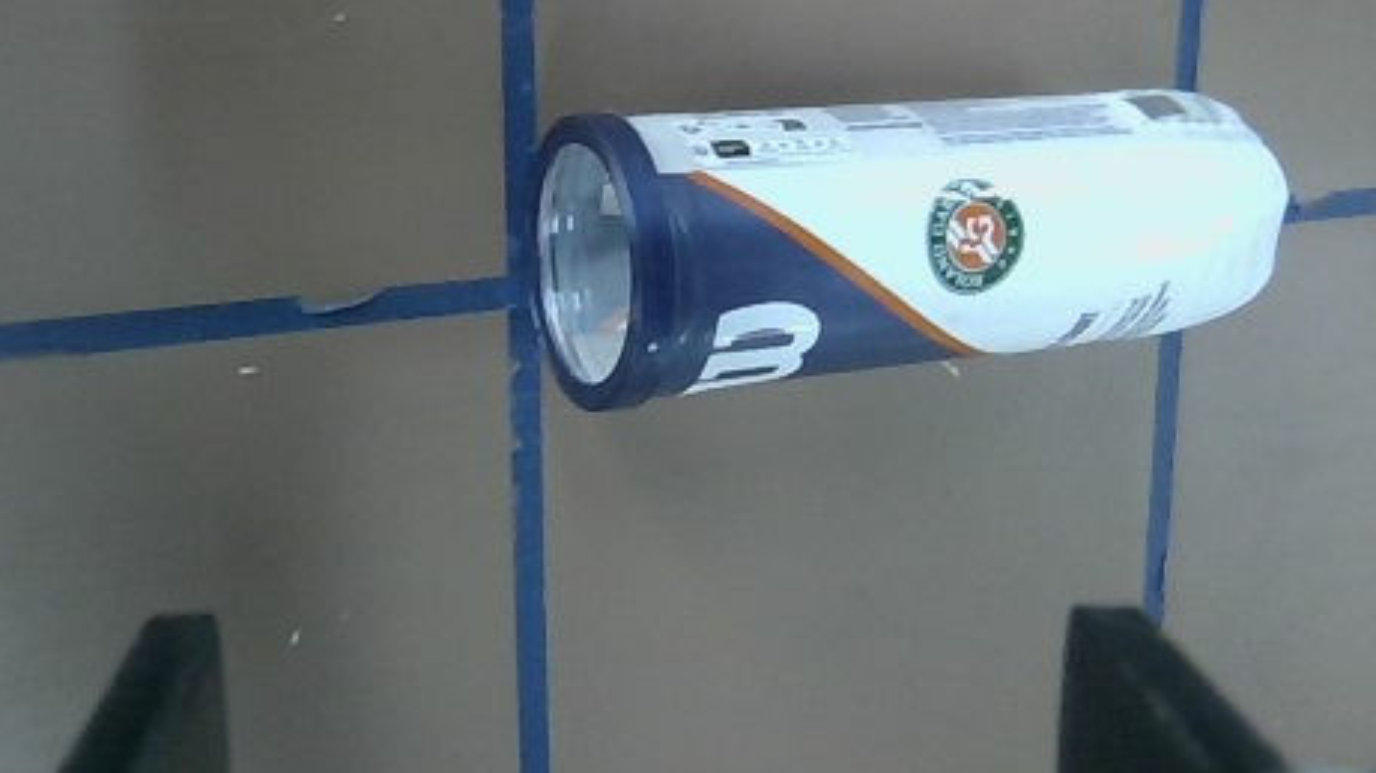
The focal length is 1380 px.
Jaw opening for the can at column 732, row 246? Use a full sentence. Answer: The can at column 732, row 246 is roughly 69 millimeters across.
